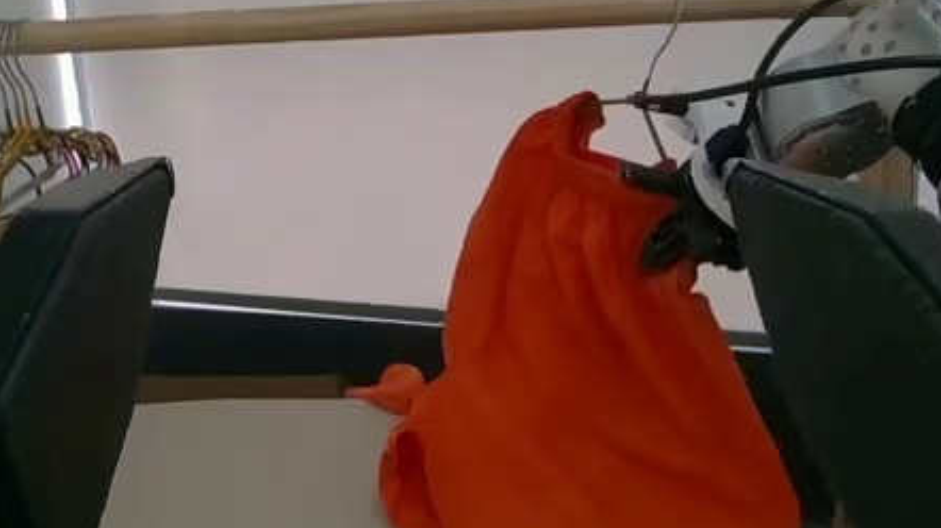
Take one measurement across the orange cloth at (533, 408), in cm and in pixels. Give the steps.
Real span: about 25.4 cm
Opposite edges: (381, 474), (720, 329)
Span in pixels = sqrt((720 - 381)^2 + (474 - 329)^2) = 369 px
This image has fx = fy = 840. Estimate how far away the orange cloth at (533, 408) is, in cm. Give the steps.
Depth = focal length * real span / span in pixels = 840 * 25.4 / 369 = 57.8 cm
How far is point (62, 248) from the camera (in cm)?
7.4
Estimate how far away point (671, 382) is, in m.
0.562
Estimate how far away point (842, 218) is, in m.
0.082
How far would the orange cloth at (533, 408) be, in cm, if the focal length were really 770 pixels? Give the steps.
Depth = focal length * real span / span in pixels = 770 * 25.4 / 369 = 53.0 cm
